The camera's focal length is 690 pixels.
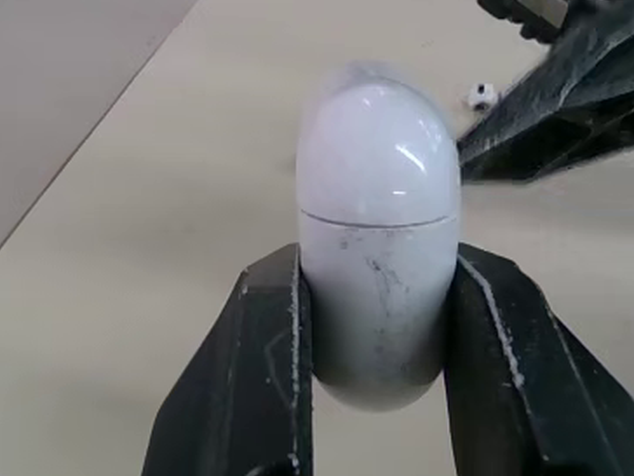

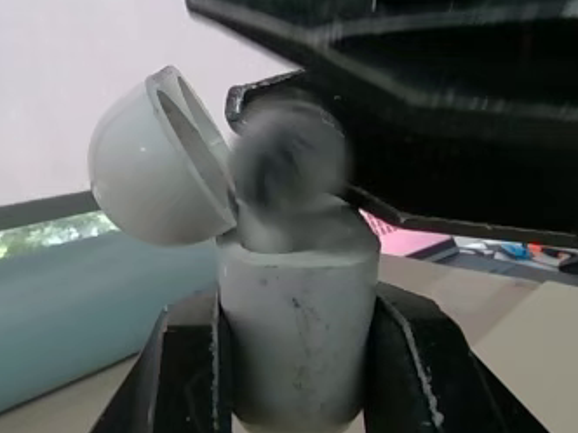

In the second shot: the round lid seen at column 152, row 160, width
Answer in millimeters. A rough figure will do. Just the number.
17

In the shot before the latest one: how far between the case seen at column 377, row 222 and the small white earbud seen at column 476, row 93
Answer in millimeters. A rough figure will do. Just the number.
294

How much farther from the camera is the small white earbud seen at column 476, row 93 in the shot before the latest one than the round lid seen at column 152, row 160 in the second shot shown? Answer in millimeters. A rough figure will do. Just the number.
280

